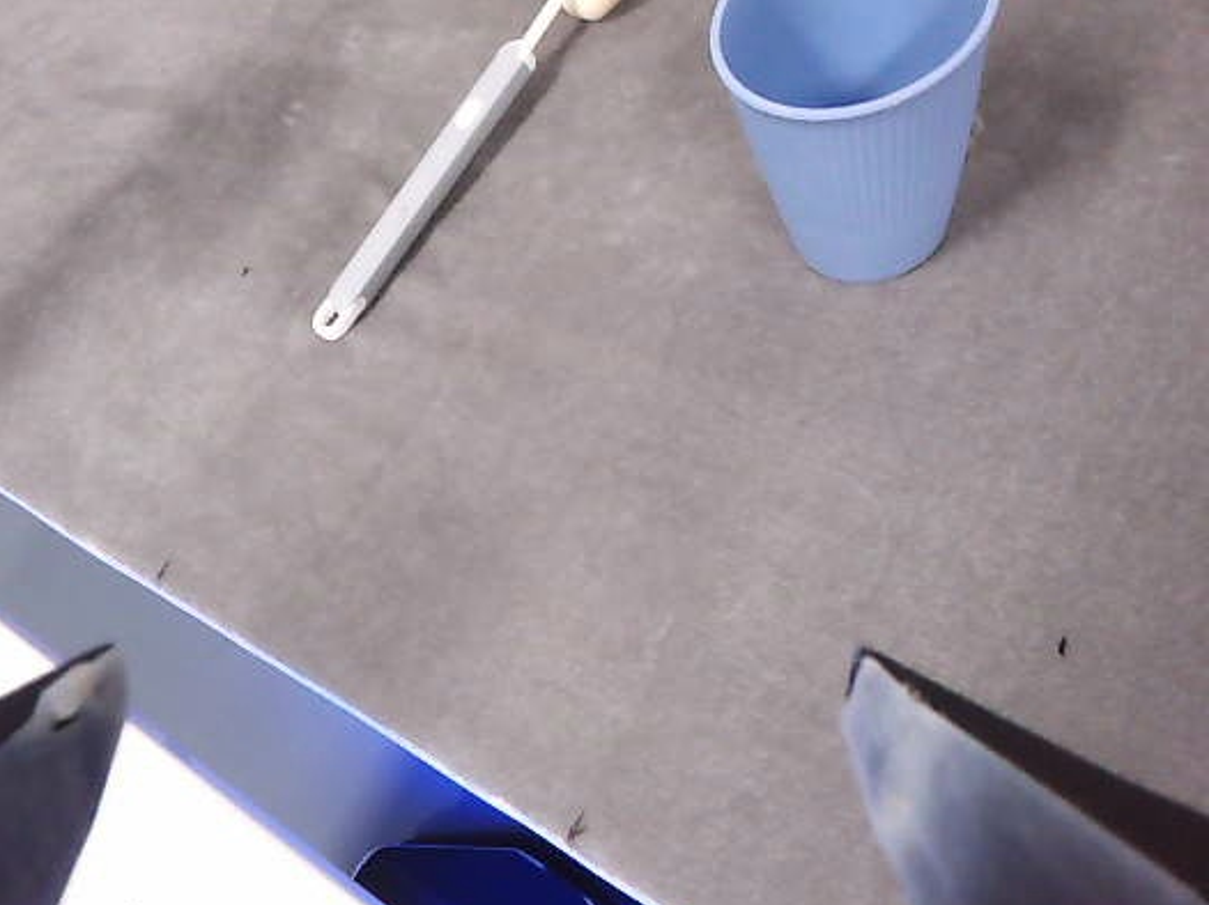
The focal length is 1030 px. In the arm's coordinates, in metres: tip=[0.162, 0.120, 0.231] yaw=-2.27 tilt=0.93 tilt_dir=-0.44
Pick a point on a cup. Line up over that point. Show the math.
Cup: pixel (849, 37)
Where the gripper would land: (721, 897)
Offset right in the image ≈ 0.081 m
Offset up in the image ≈ 0.261 m
Image right, in the arm's axes = (cos(yaw), sin(yaw)) = (cos(-2.27), sin(-2.27)) = (-0.644, -0.765)
Image up, in the arm's axes = (-sin(yaw), cos(yaw)) = (0.765, -0.644)
Move = offset right × image right + offset up × image up = 0.081 × (-0.644, -0.765) + 0.261 × (0.765, -0.644) = (0.148, -0.230) m
Goal = tip + move = (0.162, 0.120) + (0.148, -0.230) = (0.310, -0.110) m
Length of the move = √(0.148² + (-0.230)²) = 0.274 m
Lined up before the move (within 0.02 m)? 0.274 ≥ 0.02, so no
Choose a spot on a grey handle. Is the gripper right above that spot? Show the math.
Grey handle: pixel (511, 67)
Where the gripper would land: (721, 897)
Offset right in the image ≈ -0.056 m
Offset up in the image ≈ 0.358 m
Image right, in the arm's axes = (cos(yaw), sin(yaw)) = (cos(-2.27), sin(-2.27)) = (-0.644, -0.765)
Image up, in the arm's axes = (-sin(yaw), cos(yaw)) = (0.765, -0.644)
Move = offset right × image right + offset up × image up = -0.056 × (-0.644, -0.765) + 0.358 × (0.765, -0.644) = (0.310, -0.188) m
Goal = tip + move = (0.162, 0.120) + (0.310, -0.188) = (0.472, -0.068) m
Length of the move = √(0.310² + (-0.188)²) = 0.363 m
Lined up (within 0.02 m)? 0.363 ≥ 0.02, so no
